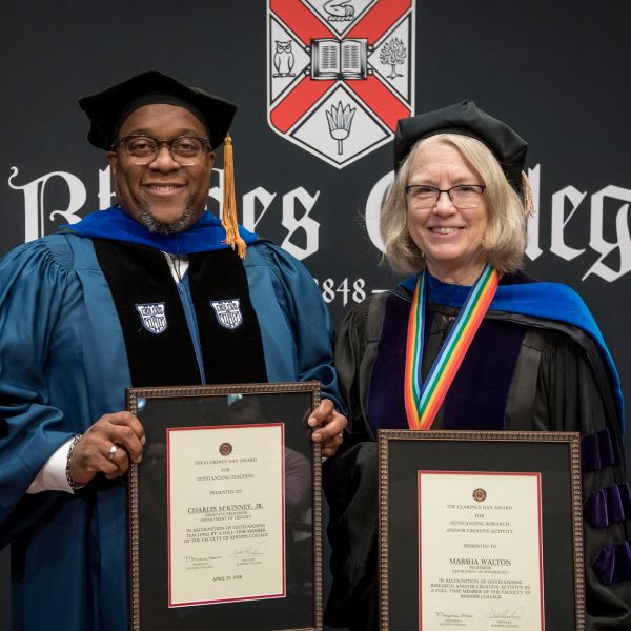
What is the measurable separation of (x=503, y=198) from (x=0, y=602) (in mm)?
2614

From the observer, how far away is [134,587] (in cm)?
187

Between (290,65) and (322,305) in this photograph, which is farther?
(290,65)

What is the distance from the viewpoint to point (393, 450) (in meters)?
1.88

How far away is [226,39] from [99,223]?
1.23 metres

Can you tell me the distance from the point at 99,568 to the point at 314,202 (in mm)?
1690

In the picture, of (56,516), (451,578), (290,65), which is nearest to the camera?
(451,578)

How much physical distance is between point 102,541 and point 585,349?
4.36ft

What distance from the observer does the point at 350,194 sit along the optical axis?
335cm

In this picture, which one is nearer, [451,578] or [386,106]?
[451,578]

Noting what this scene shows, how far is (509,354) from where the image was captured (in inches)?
85.2

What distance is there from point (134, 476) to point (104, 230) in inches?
31.7

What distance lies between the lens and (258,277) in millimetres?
2488

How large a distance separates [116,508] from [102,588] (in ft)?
0.69

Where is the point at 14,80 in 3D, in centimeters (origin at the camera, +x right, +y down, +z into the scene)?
(-116, -91, 324)

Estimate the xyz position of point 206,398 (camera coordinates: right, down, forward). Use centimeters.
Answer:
(-25, 19, 191)

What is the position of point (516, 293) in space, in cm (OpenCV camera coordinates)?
(54, -6, 225)

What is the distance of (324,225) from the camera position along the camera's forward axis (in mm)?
3354

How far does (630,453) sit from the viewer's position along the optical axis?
11.0 ft

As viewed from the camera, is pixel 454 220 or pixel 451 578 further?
pixel 454 220

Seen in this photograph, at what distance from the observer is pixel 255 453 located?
194 centimetres

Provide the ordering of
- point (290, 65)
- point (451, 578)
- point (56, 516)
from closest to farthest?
1. point (451, 578)
2. point (56, 516)
3. point (290, 65)

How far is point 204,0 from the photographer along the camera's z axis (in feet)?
10.8
